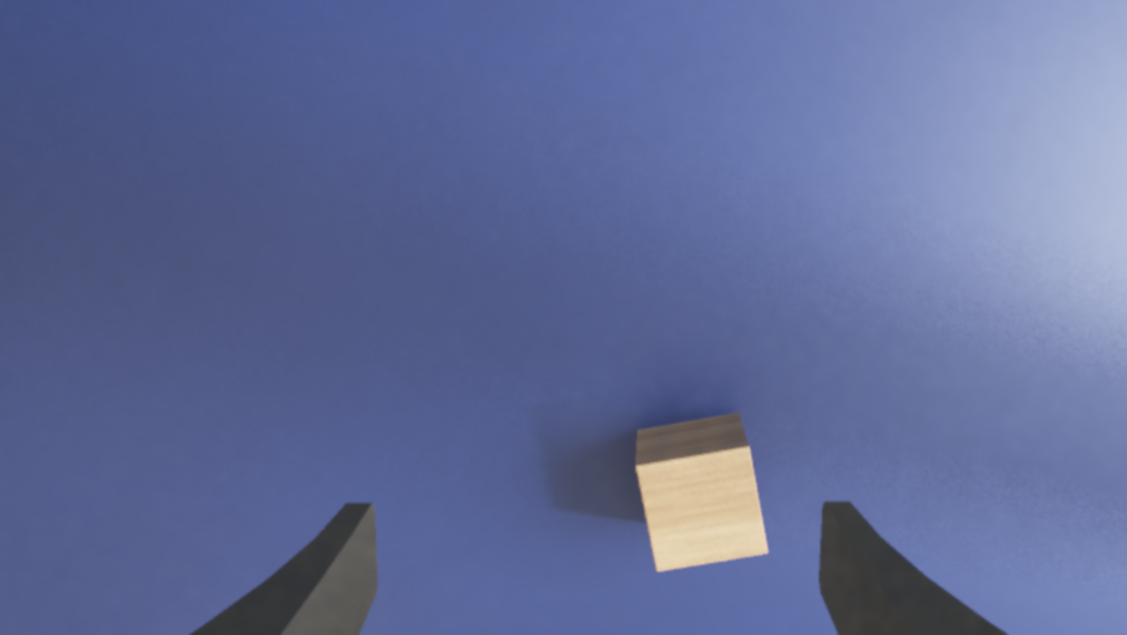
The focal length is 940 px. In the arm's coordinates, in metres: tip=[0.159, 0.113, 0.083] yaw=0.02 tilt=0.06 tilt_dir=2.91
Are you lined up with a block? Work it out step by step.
Block: pixel (699, 492)
Spot straight below the gripper: (624, 348)
Gap right in the image ≈ 0.022 m
Gap up in the image ≈ -0.033 m
Image right, in the arm's axes = (cos(yaw), sin(yaw)) = (cos(0.02), sin(0.02)) = (1.000, 0.020)
Image up, in the arm's axes = (-sin(yaw), cos(yaw)) = (-0.020, 1.000)
Move = gap right * image right + gap up * image up = 0.022 * (1.000, 0.020) + (-0.033) * (-0.020, 1.000) = (0.023, -0.033) m
New position = tip + move = (0.159, 0.113) + (0.023, -0.033) = (0.182, 0.080) m
Length of the move = sqrt(0.023^2 + (-0.033)^2) = 0.040 m
Lined up (within 0.02 m)? 0.040 >= 0.02, so no
